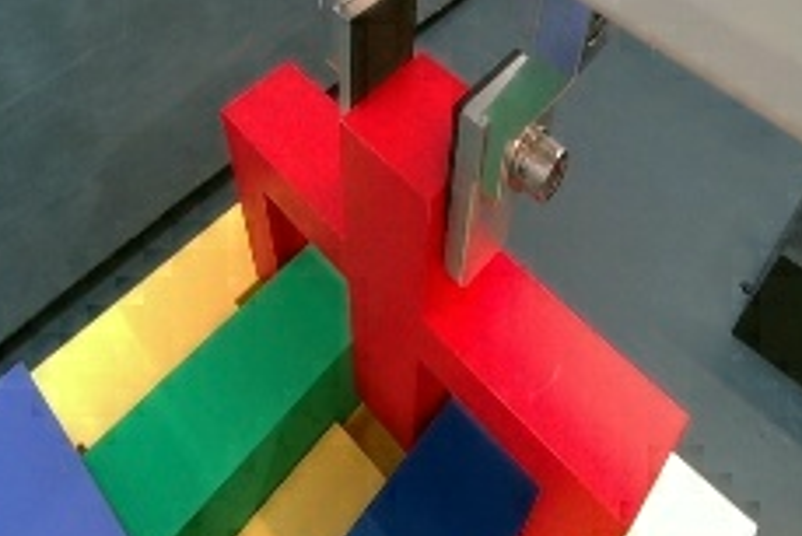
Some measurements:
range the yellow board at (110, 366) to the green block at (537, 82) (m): 0.183
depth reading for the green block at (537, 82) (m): 0.107
